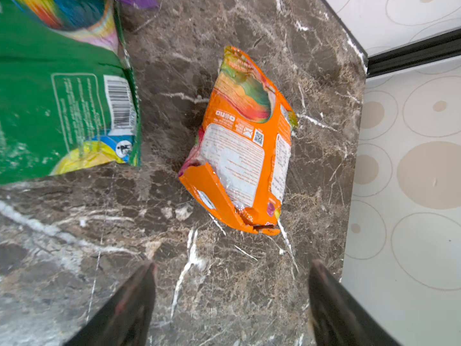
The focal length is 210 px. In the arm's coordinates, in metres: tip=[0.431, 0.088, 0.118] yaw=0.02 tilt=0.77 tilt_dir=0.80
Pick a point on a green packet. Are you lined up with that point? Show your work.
Green packet: pixel (17, 94)
Spot straight below the gripper: (157, 222)
Gap right in the image: about -0.079 m
Gap up in the image: about 0.077 m
Image right, in the arm's axes = (cos(yaw), sin(yaw)) = (cos(0.02), sin(0.02)) = (1.000, 0.020)
Image up, in the arm's axes = (-sin(yaw), cos(yaw)) = (-0.020, 1.000)
Move = gap right * image right + gap up * image up = -0.079 * (1.000, 0.020) + 0.077 * (-0.020, 1.000) = (-0.081, 0.075) m
Goal = tip + move = (0.431, 0.088) + (-0.081, 0.075) = (0.350, 0.163) m
Distance to move = sqrt((-0.081)^2 + 0.075^2) = 0.110 m
Lined up (within 0.02 m)? 0.110 >= 0.02, so no
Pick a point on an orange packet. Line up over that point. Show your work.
Orange packet: pixel (243, 147)
Spot straight below the gripper: (157, 222)
Gap right in the image: about 0.056 m
Gap up in the image: about 0.058 m
Image right, in the arm's axes = (cos(yaw), sin(yaw)) = (cos(0.02), sin(0.02)) = (1.000, 0.020)
Image up, in the arm's axes = (-sin(yaw), cos(yaw)) = (-0.020, 1.000)
Move = gap right * image right + gap up * image up = 0.056 * (1.000, 0.020) + 0.058 * (-0.020, 1.000) = (0.055, 0.059) m
Goal = tip + move = (0.431, 0.088) + (0.055, 0.059) = (0.486, 0.147) m
Distance to move = sqrt(0.055^2 + 0.059^2) = 0.081 m
Lined up already (within 0.02 m)? 0.081 >= 0.02, so no
